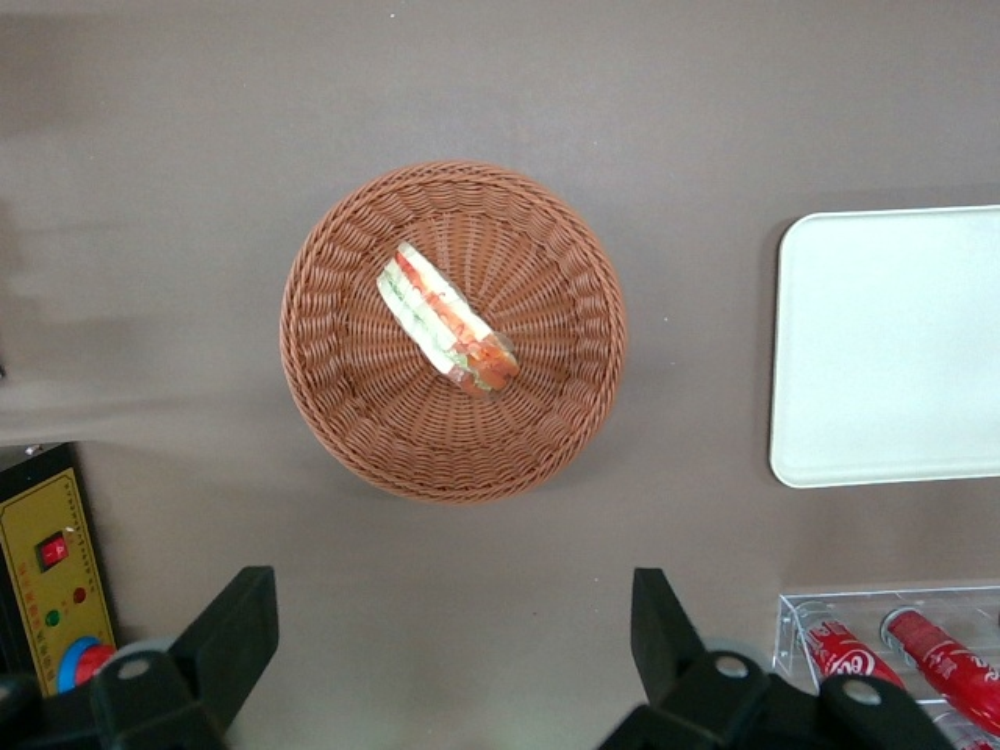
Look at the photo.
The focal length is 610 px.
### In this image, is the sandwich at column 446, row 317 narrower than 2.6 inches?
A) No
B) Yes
B

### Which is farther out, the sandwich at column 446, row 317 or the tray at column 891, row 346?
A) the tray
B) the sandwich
A

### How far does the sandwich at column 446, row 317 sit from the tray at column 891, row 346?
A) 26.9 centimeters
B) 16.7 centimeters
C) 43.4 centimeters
C

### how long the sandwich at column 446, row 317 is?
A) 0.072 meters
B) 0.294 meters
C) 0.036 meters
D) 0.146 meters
D

